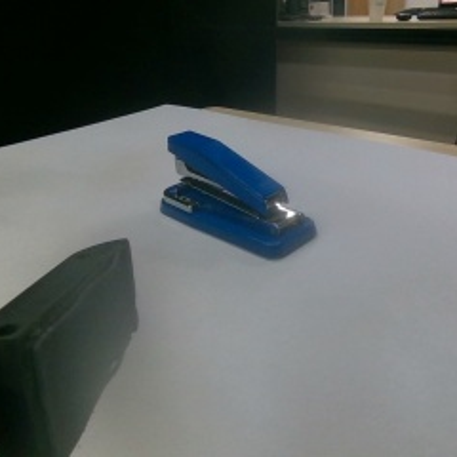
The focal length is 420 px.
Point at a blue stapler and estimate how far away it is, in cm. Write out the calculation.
Pixel: (227, 200)
Opposite edges: (217, 235), (252, 165)
Size in pixels = sqrt((252 - 217)^2 + (235 - 165)^2) = 78 px
Actual size ≈ 5.6 cm
Depth = focal length * actual size / size in pixels = 420 * 5.6 / 78 = 30.2 cm
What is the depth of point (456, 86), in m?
1.402
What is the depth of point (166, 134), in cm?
54.7
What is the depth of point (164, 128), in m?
0.572
